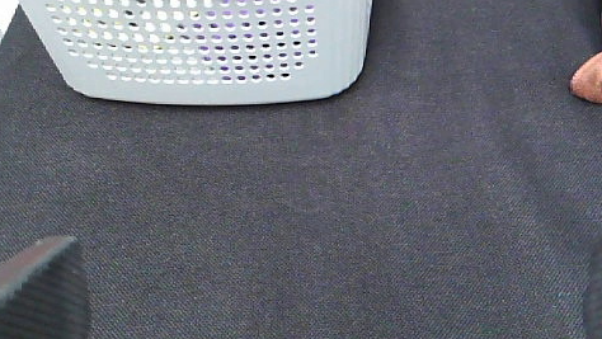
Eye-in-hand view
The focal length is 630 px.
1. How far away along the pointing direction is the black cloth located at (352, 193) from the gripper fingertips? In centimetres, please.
25.6 cm
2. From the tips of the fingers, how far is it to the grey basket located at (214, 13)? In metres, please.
0.280 m
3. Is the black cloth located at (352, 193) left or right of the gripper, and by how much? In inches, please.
0.5 in right
